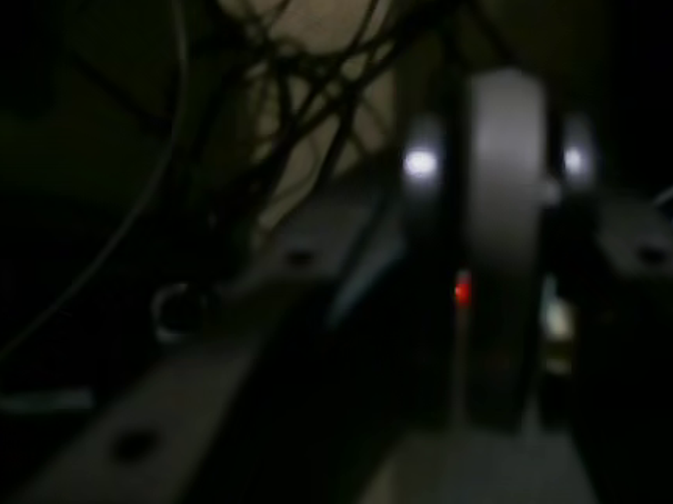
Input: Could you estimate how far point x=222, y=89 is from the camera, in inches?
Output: The camera is 34.5 inches from point x=222, y=89.
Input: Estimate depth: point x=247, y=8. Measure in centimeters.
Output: Somewhere near 87.6 centimeters.
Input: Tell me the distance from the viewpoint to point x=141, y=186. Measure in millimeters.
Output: That's 890 millimeters.
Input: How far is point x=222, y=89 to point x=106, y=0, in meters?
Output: Just about 0.149 meters.
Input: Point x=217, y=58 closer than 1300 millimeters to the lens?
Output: Yes.
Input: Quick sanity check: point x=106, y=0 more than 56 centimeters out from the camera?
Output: Yes.
